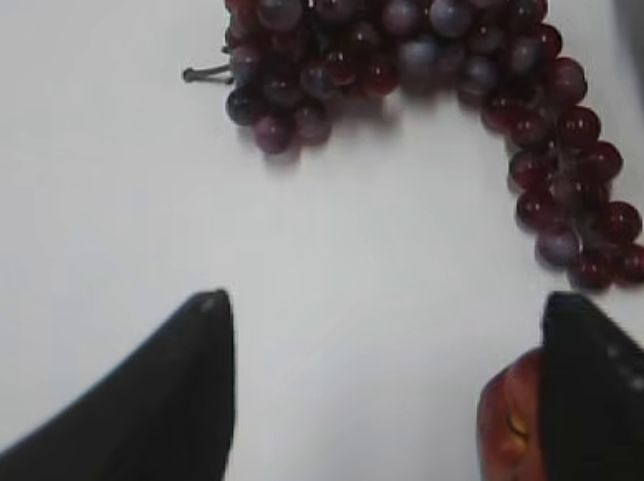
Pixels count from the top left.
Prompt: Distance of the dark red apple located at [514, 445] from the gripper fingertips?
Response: Around 20.6 centimetres, I'd say.

